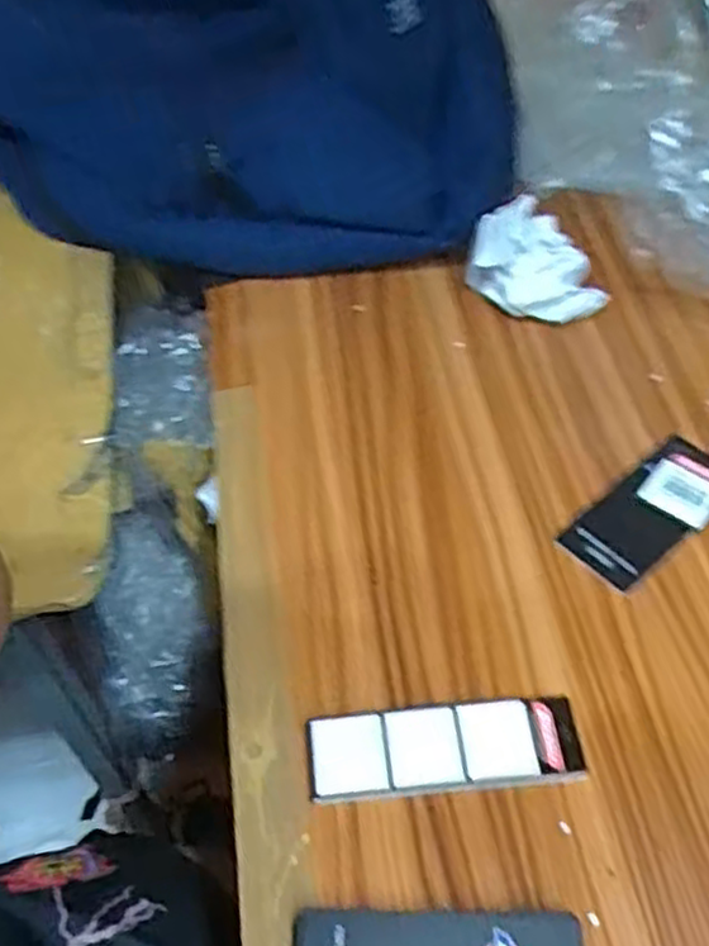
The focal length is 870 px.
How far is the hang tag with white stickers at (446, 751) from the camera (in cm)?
38.8
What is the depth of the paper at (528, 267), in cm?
55.2
